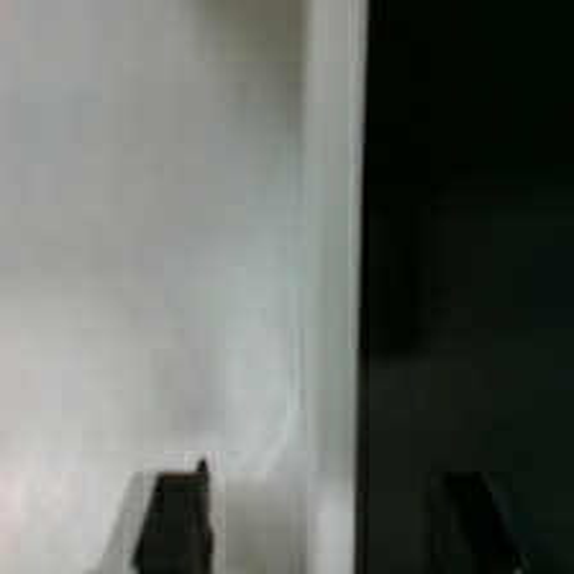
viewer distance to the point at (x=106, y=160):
3.2 in
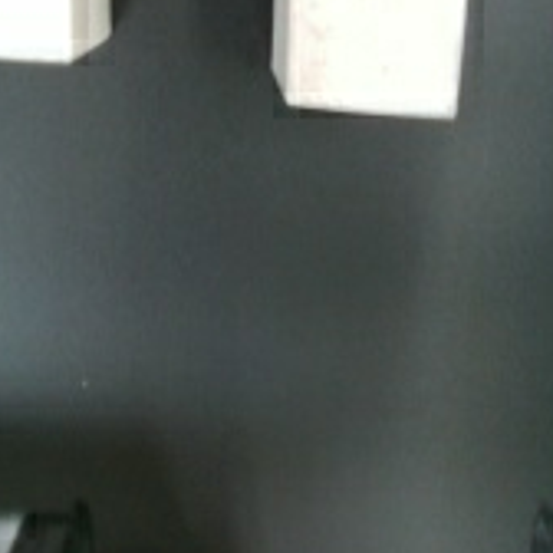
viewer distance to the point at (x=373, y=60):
3.5 in
